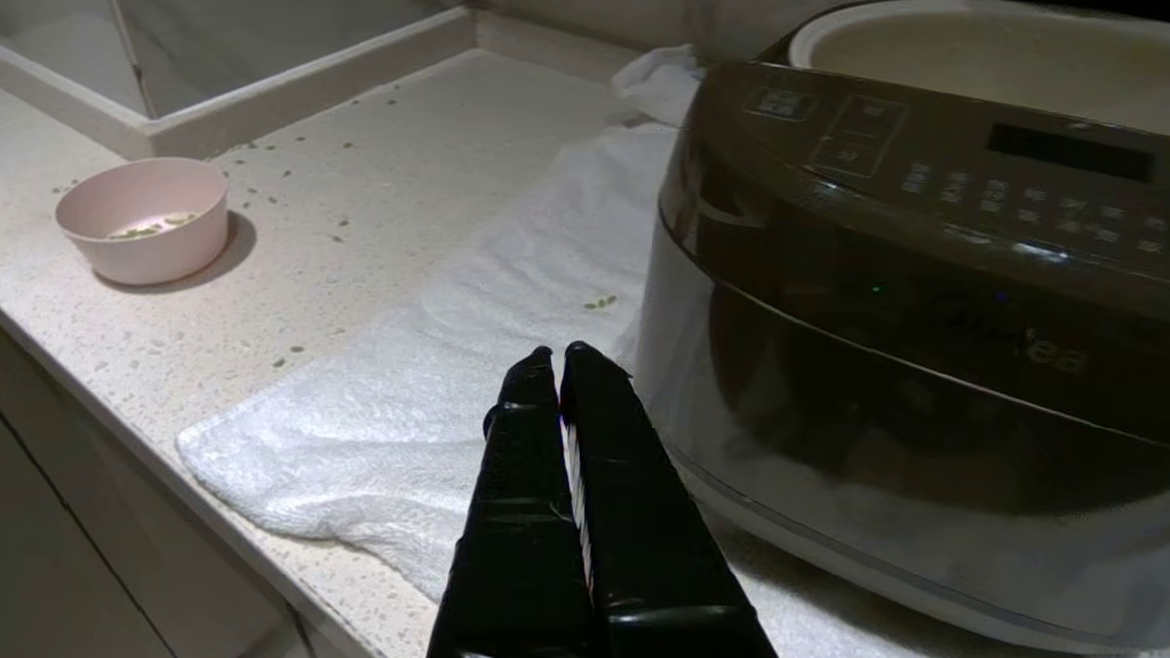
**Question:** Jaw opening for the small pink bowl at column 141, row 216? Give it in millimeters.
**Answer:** About 119 mm.

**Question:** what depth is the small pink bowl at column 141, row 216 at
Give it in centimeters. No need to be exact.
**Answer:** About 59 cm.

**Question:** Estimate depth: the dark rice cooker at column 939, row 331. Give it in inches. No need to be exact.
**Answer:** About 8 in.

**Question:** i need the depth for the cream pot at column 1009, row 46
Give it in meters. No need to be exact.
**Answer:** About 0.41 m.

